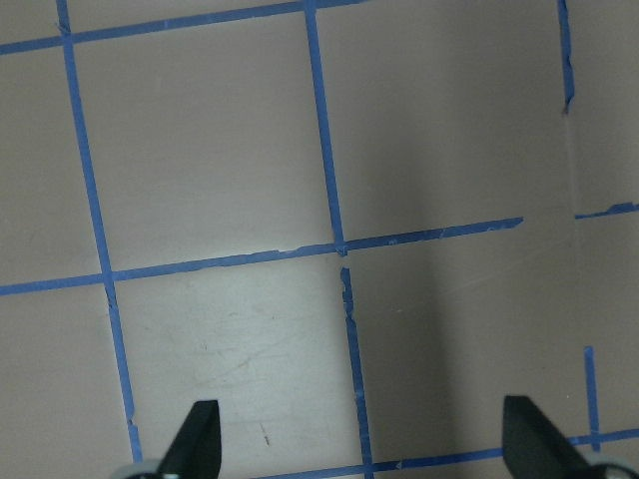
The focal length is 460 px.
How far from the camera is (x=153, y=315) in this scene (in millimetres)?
477

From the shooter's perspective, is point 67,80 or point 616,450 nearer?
point 67,80

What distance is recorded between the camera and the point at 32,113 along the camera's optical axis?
45.8cm

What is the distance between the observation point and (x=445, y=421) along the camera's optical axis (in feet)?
1.60

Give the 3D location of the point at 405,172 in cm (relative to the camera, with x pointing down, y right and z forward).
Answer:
(-6.7, 8.2, 46.4)

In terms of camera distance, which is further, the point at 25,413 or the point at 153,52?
the point at 25,413

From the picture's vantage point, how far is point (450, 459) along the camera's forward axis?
19.36 inches

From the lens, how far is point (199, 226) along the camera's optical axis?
469 mm

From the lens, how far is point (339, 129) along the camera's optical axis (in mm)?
460

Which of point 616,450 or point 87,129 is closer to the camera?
point 87,129

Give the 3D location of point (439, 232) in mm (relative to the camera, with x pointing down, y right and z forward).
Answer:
(-7, 118, 469)

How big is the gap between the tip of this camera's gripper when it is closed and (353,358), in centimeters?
32.9

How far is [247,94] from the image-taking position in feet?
1.50

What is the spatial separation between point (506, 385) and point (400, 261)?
0.17 m

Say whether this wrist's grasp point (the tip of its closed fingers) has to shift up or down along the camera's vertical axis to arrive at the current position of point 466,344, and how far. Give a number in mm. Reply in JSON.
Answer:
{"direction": "down", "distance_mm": 52}

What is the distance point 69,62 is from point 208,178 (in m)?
0.18

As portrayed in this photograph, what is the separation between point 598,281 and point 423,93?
264mm

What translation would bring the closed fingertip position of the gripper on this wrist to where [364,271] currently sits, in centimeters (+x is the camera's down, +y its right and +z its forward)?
(-2.4, 3.0, 31.3)

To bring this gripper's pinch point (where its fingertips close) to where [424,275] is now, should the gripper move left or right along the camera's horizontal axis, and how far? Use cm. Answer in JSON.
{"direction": "right", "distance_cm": 9.2}

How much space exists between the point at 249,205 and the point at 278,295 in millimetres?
98

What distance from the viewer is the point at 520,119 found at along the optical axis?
0.46 meters

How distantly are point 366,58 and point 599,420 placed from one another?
44.9cm

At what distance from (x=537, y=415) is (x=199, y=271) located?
1.288ft

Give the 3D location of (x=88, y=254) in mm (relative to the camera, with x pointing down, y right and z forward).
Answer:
(17, -241, 471)

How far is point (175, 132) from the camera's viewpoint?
1.510 feet
